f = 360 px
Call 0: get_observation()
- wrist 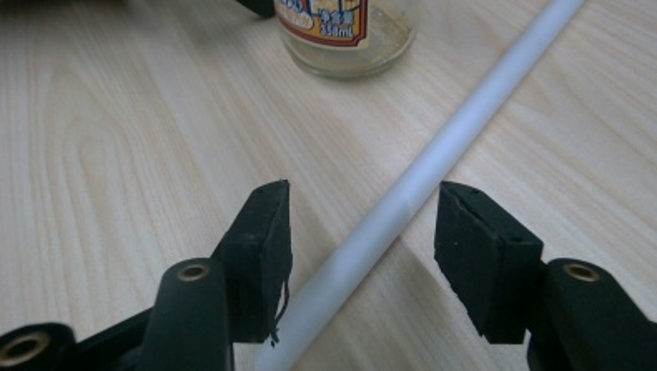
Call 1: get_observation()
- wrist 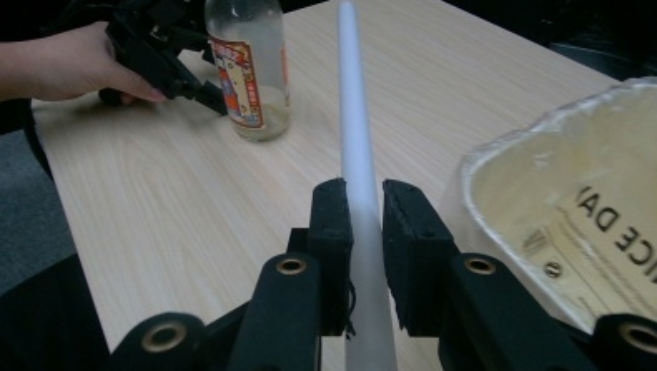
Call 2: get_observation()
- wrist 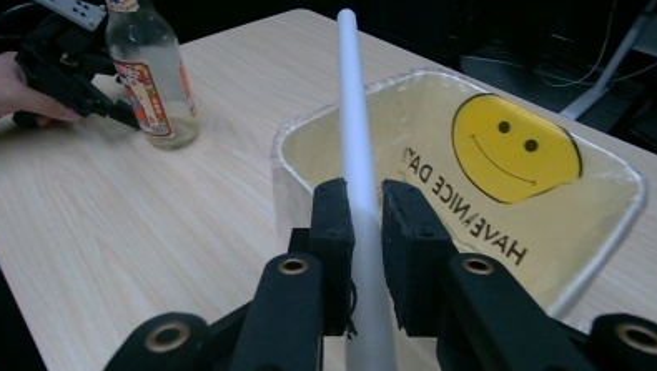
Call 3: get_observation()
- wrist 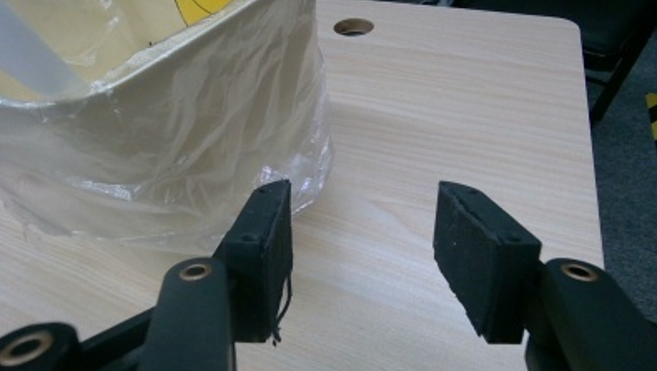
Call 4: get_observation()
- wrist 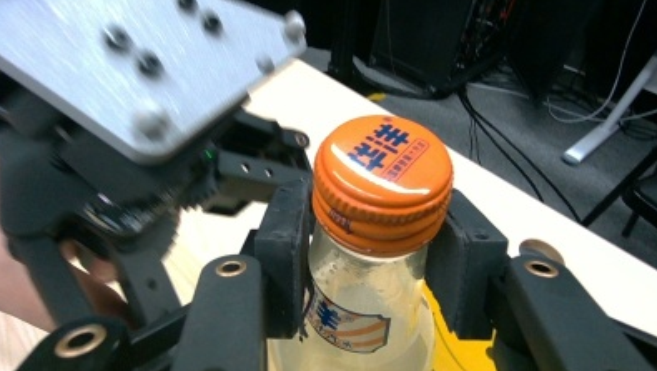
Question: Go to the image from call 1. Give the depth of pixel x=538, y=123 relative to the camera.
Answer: about 16.1 centimetres

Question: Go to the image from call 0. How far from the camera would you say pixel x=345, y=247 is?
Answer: about 11.9 centimetres

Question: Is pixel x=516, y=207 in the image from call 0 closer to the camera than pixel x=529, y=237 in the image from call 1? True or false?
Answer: true

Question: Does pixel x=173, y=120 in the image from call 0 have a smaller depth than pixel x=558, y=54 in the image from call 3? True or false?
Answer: true

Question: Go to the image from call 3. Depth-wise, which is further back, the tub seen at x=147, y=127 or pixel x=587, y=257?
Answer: pixel x=587, y=257

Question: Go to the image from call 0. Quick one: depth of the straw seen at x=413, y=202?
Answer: about 12.5 centimetres

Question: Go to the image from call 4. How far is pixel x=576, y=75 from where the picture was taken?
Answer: about 186.4 centimetres

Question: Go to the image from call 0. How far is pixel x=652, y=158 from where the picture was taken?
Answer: about 13.2 centimetres

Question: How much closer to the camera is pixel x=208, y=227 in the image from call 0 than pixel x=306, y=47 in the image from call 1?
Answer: 36.6 centimetres

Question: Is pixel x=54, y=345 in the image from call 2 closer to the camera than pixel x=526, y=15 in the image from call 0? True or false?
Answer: false

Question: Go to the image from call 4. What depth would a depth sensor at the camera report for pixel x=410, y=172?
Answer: about 6.9 centimetres

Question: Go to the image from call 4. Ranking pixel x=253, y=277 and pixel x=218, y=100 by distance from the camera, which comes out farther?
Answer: pixel x=218, y=100

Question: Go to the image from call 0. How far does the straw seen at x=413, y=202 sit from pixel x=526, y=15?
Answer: about 12.4 centimetres

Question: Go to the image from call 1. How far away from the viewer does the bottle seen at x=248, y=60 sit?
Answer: about 30.0 centimetres

